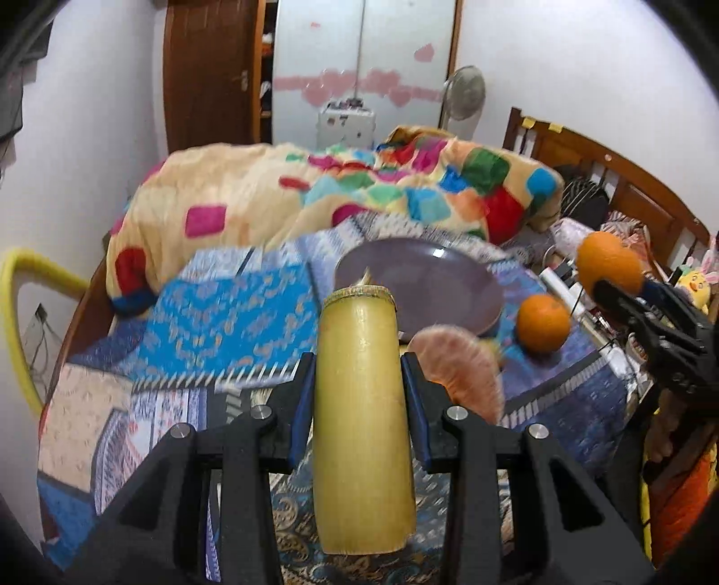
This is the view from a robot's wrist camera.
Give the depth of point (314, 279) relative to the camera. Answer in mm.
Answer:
~325 mm
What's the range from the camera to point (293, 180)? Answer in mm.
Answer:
~626 mm
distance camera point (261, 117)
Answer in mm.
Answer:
~1593 mm
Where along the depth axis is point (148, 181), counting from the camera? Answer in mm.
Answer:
~524 mm
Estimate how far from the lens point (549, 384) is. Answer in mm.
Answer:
~219 mm
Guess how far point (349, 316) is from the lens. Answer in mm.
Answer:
~109 mm
